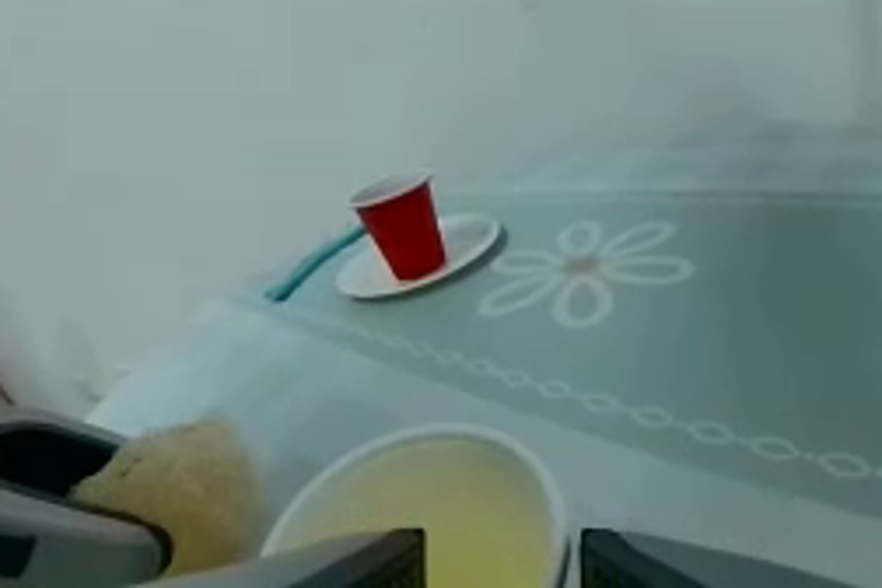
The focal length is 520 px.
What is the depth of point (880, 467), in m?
0.17
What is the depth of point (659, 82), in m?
0.82
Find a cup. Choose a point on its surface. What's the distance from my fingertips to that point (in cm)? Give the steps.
Where the fingertips would meet: at (475, 523), depth ≈ 10.7 cm
Cup: at (393, 208), depth ≈ 41.0 cm
Ahead = object depth - fingertip depth = 41.0 - 10.7 = 30.3 cm
Right of the fingertips ≈ -8.4 cm
Down from the fingertips ≈ -10.7 cm
Distance = sqrt(ahead^2 + right^2 + down^2) = sqrt(30.3^2 + (-8.4)^2 + (-10.7)^2) = 33.2 cm
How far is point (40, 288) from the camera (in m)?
1.16
